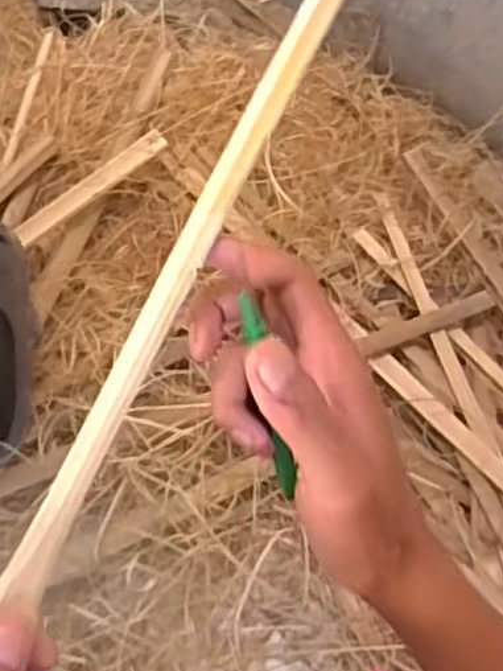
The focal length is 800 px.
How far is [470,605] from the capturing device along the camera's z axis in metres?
0.375

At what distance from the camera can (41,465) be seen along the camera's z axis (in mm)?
940

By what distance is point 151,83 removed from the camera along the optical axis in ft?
4.008

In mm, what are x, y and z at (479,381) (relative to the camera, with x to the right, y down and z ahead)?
(286, 48, 1061)

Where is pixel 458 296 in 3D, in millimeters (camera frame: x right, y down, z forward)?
(269, -59, 1079)

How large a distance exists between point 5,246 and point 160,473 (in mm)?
328

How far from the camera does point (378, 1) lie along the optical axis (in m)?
1.195

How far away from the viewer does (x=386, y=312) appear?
107.8 cm

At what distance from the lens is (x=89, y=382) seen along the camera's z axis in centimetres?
97.3

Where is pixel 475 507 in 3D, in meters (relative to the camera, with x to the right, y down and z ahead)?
(0.255, 0.189, 0.994)

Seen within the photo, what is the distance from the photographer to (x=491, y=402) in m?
1.053

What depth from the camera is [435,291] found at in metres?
1.098

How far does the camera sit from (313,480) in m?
0.317

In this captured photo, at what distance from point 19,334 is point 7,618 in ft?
2.167
